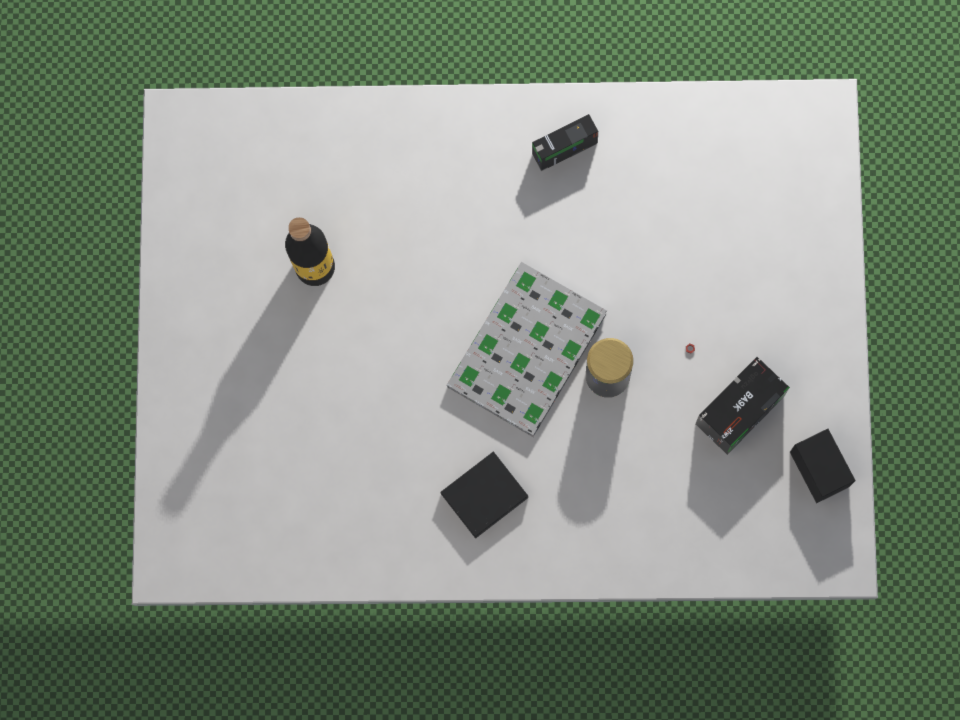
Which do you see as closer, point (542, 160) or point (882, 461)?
point (542, 160)

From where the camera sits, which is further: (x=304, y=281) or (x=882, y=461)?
(x=882, y=461)

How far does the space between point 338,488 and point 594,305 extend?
46.2cm

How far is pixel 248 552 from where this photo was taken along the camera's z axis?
328.6 cm

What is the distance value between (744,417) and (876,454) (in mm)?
968

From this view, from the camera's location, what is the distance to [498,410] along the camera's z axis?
3.296 meters

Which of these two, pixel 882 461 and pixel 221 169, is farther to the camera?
pixel 882 461

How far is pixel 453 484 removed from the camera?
3.273 meters

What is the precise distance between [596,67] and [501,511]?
1.294 meters

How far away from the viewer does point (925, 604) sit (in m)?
4.071

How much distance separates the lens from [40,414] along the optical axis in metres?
4.180

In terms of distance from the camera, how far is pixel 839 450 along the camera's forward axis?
322.2 cm

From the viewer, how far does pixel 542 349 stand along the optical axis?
130.39 inches

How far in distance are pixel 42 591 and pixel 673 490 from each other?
1.380 metres

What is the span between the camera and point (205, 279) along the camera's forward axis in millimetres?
3367

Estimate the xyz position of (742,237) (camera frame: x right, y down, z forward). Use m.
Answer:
(0.391, -0.182, 3.359)

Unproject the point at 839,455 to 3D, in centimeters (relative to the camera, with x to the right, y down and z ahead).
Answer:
(51.3, 13.6, 322.0)
